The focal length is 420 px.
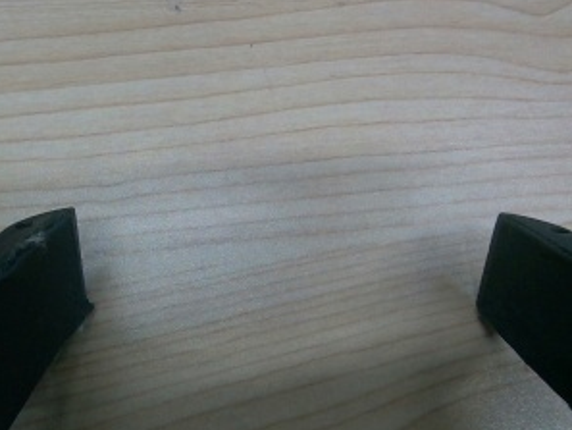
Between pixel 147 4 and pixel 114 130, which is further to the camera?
pixel 147 4

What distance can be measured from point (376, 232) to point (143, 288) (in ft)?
0.191

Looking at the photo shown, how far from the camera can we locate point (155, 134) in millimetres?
112

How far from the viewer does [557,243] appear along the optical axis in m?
0.073

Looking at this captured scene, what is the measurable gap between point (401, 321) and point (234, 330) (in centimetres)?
3.8

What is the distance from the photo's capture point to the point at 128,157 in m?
0.108

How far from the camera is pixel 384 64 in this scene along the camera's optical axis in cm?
13.0

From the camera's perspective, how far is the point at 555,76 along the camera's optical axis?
13.5 centimetres

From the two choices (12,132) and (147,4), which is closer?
(12,132)

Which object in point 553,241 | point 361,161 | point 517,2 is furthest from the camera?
point 517,2

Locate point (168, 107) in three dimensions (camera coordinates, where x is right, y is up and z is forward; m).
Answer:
(-0.034, 0.031, 0.116)

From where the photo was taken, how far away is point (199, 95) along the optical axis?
119 millimetres

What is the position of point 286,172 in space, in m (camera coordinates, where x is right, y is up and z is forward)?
(0.000, 0.011, 0.111)

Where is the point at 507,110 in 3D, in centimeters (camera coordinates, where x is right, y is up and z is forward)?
(6.4, 3.0, 12.7)

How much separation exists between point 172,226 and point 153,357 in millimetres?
31

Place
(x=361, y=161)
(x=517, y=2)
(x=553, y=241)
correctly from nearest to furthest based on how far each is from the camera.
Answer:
(x=553, y=241) → (x=361, y=161) → (x=517, y=2)

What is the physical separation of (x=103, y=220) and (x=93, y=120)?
3.1 centimetres

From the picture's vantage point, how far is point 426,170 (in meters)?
0.116

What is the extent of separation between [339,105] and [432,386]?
0.250 ft

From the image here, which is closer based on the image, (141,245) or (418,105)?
(141,245)

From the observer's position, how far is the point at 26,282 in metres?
0.061

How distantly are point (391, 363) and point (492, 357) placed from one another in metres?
0.023

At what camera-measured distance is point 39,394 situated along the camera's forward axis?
3.25 inches
